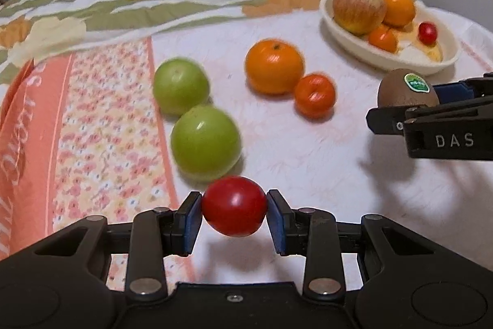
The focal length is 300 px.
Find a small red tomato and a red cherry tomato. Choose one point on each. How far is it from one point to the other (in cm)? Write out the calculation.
Small red tomato: at (426, 29), depth ≈ 34.3 cm
Red cherry tomato: at (234, 202), depth ≈ 13.6 cm
Difference in the image plane ≈ 31.6 cm
Depth difference = 34.3 - 13.6 = 20.7 cm
Total distance = √(difference in the image plane² + depth difference²) = √(31.6² + 20.7²) = 37.8 cm
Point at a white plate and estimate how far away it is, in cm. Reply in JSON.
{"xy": [358, 47], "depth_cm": 30.3}
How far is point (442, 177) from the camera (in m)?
0.225
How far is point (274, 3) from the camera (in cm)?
79.3
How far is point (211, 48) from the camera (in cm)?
35.3
